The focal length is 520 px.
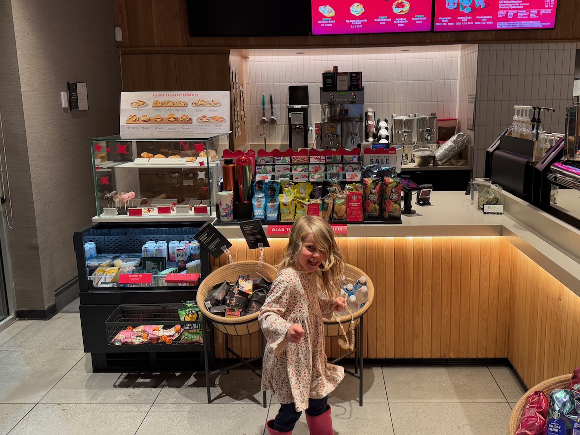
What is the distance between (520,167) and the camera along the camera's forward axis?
308cm

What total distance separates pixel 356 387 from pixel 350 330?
544 mm

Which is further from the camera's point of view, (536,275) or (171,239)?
(171,239)

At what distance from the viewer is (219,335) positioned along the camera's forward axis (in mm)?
3293

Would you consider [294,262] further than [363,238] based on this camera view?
No

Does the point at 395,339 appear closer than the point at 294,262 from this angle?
No

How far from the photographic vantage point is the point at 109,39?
5.19m

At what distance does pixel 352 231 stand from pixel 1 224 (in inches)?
108

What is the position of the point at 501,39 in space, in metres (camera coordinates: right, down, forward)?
(2.09, -1.76, 4.94)

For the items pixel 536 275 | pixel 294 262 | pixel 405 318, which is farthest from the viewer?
pixel 405 318

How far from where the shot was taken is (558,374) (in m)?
2.46

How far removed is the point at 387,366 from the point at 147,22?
4.01 metres

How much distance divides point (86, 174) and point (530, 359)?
394 centimetres

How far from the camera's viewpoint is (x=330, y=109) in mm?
5555

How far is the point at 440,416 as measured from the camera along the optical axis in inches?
108

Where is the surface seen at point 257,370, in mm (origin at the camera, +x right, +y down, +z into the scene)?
(-198, 945, 3246)

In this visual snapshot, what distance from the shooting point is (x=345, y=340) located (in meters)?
2.55

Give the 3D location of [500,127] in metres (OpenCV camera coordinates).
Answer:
(2.25, -0.97, 5.41)

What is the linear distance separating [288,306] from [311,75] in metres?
4.71

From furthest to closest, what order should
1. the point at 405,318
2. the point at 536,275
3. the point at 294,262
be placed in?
1. the point at 405,318
2. the point at 536,275
3. the point at 294,262

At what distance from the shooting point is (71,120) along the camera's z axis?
14.9ft

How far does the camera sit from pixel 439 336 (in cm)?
319

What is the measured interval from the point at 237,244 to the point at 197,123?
2.77ft
